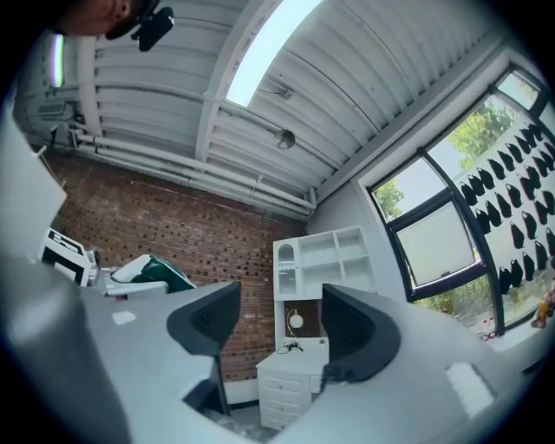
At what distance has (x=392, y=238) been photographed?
1.24 metres

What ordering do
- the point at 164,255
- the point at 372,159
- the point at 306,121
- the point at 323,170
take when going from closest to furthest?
the point at 164,255 < the point at 306,121 < the point at 372,159 < the point at 323,170

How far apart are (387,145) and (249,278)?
7.433ft

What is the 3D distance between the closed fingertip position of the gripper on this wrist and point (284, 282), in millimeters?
1269

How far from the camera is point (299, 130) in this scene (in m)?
1.33

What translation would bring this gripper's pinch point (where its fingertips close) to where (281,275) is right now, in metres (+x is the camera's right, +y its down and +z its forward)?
(0.037, 0.510, 1.184)

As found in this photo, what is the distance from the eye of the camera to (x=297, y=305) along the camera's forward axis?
150.3cm

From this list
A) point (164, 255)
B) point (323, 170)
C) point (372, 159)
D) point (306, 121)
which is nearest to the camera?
point (164, 255)

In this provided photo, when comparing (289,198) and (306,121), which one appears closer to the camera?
(306,121)

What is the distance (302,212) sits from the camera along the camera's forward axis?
2.02 metres

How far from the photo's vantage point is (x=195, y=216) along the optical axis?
56.27 inches

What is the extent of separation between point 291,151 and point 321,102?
673 mm

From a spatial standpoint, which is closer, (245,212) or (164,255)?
(164,255)

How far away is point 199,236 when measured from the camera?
1.35 m

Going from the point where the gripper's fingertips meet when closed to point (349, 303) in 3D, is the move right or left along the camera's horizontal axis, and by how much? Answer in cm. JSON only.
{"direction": "right", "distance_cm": 4.4}

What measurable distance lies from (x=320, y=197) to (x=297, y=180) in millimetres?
445

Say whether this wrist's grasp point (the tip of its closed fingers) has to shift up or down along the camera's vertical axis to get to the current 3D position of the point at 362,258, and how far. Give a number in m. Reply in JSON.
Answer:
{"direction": "down", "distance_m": 0.320}

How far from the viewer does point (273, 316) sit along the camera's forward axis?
131.9 cm

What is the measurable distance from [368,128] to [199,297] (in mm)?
1982

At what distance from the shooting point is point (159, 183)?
1345 mm

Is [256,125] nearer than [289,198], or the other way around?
[256,125]

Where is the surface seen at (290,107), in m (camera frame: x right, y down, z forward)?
(0.128, -1.168, 1.097)

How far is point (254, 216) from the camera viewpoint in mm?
1859

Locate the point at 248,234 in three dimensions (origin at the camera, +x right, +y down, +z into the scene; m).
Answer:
(-0.392, 0.181, 1.679)

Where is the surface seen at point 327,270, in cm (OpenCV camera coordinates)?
(53.9, 55.5, 134.6)

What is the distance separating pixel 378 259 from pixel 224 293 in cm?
151.6

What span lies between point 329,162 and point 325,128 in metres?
0.49
